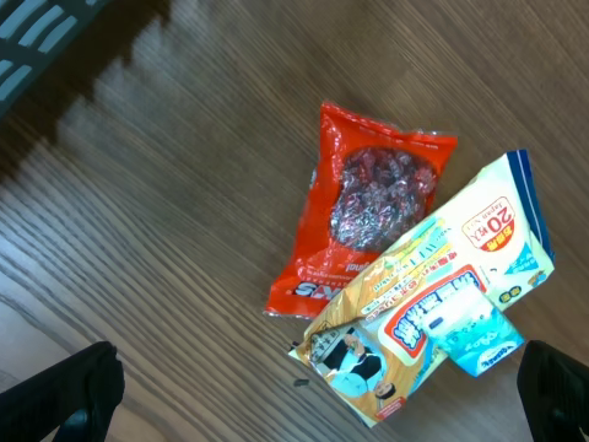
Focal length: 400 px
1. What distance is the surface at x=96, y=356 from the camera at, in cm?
Approximately 8.9cm
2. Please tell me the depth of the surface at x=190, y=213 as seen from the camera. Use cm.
Approximately 29.8cm
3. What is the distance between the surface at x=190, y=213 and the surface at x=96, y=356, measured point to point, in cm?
Approximately 21.4cm
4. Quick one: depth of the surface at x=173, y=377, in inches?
Approximately 12.6in
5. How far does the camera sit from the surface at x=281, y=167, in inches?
Approximately 11.8in
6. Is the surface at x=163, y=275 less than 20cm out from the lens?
No
